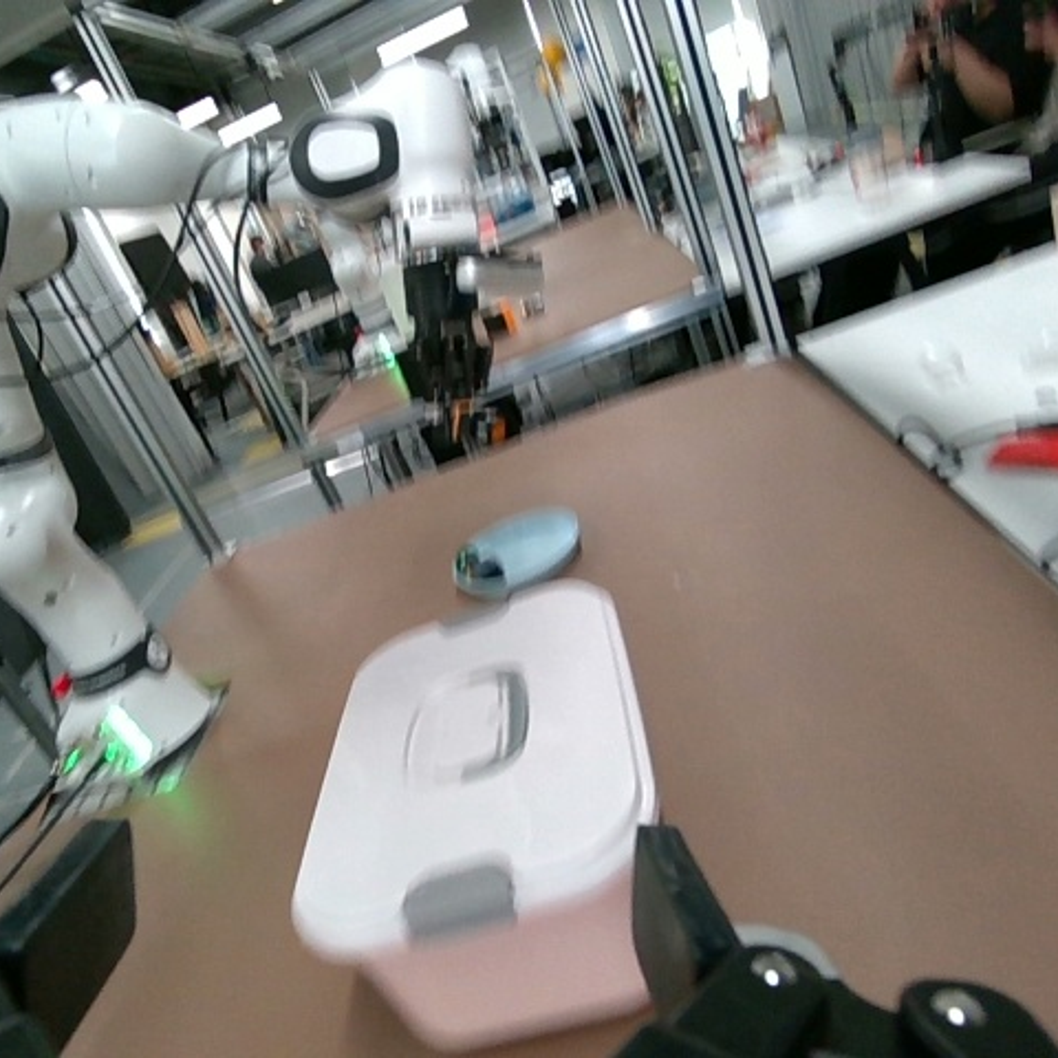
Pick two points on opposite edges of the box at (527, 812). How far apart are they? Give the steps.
Actual size: about 23.9 cm
Endpoints: (299, 865), (654, 784)
Size in the image = sqrt((654 - 299)^2 + (865 - 784)^2) = 364 px
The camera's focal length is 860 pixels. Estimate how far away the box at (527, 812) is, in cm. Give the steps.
Depth = focal length * actual size / size in the image = 860 * 23.9 / 364 = 56.5 cm
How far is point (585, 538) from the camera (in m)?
1.158
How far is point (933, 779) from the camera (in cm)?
59.7
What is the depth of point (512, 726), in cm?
60.0
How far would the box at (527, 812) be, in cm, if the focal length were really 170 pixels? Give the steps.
Depth = focal length * actual size / size in the image = 170 * 23.9 / 364 = 11.2 cm
